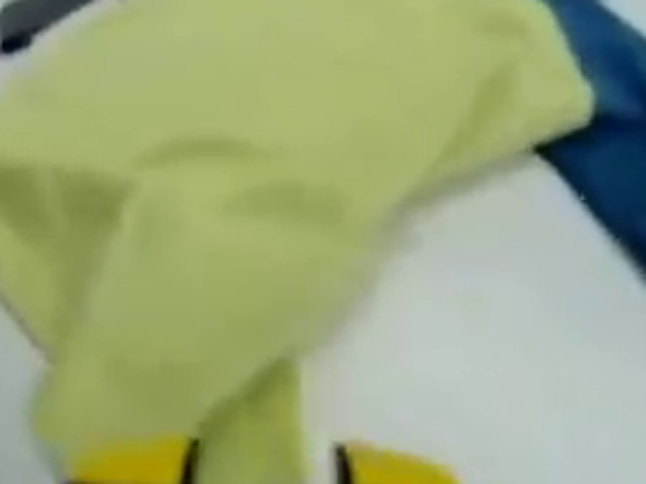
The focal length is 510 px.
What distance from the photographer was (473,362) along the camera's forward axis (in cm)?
16.4

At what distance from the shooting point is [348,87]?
24.6 cm

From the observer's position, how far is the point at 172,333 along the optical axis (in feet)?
0.561

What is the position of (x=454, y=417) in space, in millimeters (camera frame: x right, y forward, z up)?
(43, 153, -57)

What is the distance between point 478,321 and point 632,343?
62 mm

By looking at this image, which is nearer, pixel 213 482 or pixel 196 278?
pixel 213 482

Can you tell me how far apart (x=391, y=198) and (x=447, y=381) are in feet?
0.259

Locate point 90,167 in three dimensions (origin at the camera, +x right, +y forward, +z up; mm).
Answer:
(-110, 221, 35)

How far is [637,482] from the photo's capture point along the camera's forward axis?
0.430 ft

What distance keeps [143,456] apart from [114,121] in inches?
7.94

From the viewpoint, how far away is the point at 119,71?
278mm

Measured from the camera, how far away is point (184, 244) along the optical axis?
193mm

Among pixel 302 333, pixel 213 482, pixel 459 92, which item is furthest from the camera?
pixel 459 92

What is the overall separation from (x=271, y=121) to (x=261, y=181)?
39mm

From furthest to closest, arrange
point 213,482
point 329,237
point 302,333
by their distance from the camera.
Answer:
point 329,237 → point 302,333 → point 213,482

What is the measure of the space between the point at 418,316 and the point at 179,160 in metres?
0.129

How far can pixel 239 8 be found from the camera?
0.303m

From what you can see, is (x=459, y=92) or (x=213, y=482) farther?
(x=459, y=92)

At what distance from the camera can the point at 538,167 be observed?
211 millimetres

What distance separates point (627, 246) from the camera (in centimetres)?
18.3

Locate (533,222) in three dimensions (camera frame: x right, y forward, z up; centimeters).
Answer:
(8.6, 19.4, 0.6)

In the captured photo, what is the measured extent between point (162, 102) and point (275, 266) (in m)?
0.127
